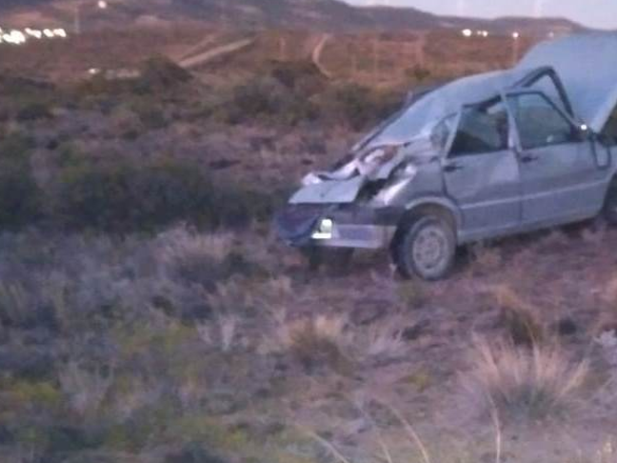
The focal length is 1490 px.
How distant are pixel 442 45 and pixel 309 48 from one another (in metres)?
6.34

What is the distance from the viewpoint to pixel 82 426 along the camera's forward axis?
9.00m

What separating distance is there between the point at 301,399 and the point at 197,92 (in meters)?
36.7

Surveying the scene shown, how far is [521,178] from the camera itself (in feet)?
49.0

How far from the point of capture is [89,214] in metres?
19.0

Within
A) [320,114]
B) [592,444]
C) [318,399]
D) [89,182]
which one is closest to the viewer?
[592,444]

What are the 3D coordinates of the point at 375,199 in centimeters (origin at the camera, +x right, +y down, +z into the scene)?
(64, -30, 1424)

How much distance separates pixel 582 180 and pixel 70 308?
18.6ft

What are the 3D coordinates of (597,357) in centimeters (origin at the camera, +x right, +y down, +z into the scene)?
(205, 90, 1052)

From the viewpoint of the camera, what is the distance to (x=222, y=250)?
15691 millimetres

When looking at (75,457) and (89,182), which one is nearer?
(75,457)

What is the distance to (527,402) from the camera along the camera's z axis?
8.99 meters

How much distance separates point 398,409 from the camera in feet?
30.8

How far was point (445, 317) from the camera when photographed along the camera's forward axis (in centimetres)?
1242

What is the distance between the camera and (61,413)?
932cm

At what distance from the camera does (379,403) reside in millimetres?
9539

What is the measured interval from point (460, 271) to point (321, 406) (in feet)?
17.9

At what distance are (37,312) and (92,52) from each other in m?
62.1

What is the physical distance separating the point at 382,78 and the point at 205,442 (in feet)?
142

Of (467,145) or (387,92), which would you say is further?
(387,92)

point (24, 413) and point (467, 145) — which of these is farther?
point (467, 145)

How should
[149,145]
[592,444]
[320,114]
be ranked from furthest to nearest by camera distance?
1. [320,114]
2. [149,145]
3. [592,444]

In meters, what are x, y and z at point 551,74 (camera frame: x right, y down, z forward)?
(2.56, -1.65, 15.60)
